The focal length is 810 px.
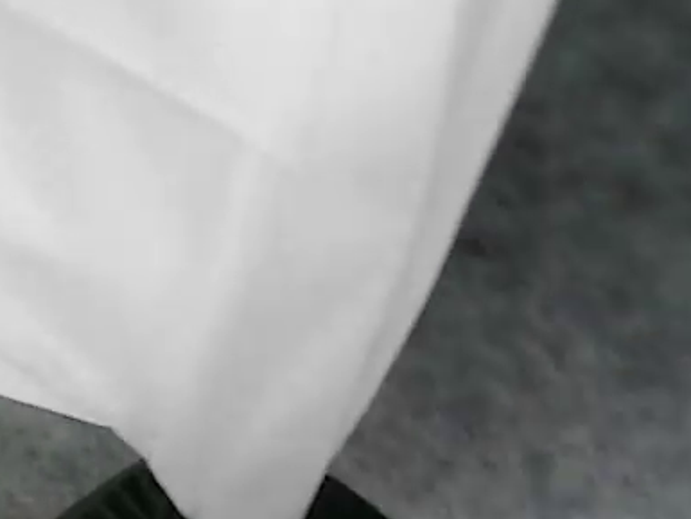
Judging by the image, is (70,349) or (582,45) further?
(70,349)

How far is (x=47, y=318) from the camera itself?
13.4cm

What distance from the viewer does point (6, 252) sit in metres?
0.13

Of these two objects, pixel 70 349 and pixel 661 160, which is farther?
pixel 70 349

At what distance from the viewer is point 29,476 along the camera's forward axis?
166 millimetres

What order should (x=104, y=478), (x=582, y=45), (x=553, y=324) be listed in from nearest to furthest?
1. (x=582, y=45)
2. (x=553, y=324)
3. (x=104, y=478)

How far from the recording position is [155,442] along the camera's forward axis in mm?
142

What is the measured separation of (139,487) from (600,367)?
72 mm

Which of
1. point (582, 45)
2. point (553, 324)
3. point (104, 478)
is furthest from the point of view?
point (104, 478)

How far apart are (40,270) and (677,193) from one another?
0.311 feet

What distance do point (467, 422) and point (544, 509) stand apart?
25mm

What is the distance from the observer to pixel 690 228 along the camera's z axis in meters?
0.12

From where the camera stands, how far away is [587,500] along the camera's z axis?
147 millimetres

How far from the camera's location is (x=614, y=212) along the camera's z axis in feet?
0.38

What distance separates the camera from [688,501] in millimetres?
144

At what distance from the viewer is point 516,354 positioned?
0.13 meters

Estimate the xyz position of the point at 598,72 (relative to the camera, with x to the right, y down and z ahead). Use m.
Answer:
(0.030, -0.022, 0.104)

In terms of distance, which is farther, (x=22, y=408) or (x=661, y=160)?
(x=22, y=408)

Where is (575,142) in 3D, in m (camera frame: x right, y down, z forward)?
(0.029, -0.015, 0.109)

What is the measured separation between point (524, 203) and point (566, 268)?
12 millimetres

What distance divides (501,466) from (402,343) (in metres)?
0.03

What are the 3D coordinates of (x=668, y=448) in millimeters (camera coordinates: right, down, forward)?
(52, 31, 138)
